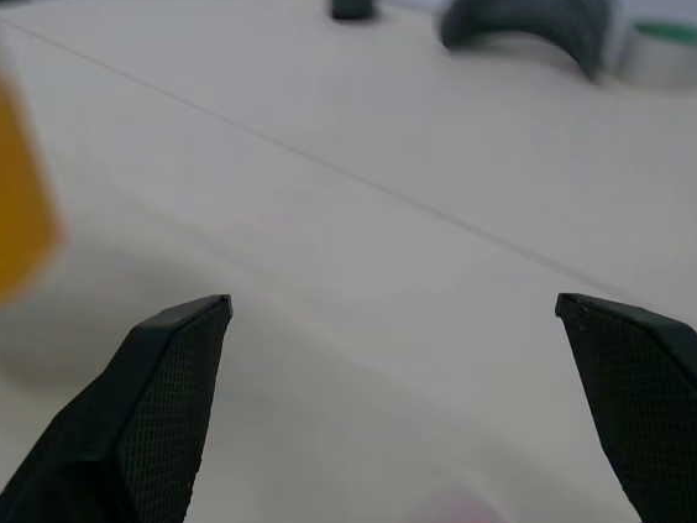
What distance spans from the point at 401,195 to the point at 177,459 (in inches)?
11.16

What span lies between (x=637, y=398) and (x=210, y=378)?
0.07 metres

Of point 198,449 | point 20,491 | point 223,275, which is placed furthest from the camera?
point 223,275

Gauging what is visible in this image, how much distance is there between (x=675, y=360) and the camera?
67mm

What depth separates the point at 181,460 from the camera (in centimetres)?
7.2

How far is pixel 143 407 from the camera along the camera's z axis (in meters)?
0.06

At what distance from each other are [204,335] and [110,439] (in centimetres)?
3.1

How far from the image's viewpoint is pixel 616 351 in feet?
0.27

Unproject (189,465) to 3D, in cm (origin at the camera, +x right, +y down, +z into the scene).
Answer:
(-2.5, 3.2, 7.6)

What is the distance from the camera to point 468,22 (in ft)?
1.66

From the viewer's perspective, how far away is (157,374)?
0.07 m

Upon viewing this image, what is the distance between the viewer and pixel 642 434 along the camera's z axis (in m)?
0.07

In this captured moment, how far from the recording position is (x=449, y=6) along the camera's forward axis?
0.50 m

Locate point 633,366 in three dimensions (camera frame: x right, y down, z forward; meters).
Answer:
(0.045, 0.017, 0.076)

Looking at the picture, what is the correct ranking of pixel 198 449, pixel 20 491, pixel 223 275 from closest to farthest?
1. pixel 20 491
2. pixel 198 449
3. pixel 223 275

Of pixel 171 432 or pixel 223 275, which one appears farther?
pixel 223 275

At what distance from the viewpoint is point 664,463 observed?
2.69 inches

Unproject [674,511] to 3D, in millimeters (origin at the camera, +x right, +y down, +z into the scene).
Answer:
(45, 35, 66)
